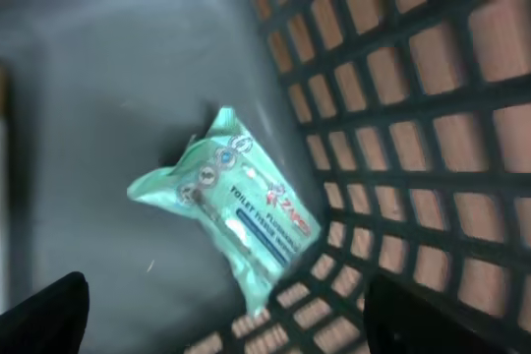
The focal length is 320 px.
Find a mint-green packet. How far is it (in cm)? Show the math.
Pixel: (226, 201)
Edge pixels: (182, 154), (294, 264)
Size in the image = √((294 - 182)² + (264 - 154)²) = 157 px
True size ≈ 9.7 cm
Depth = focal length · true size / size in the image = 320 · 9.7 / 157 = 19.8 cm
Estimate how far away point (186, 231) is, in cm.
21.9
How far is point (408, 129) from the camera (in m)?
0.15
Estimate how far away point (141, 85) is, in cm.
20.3
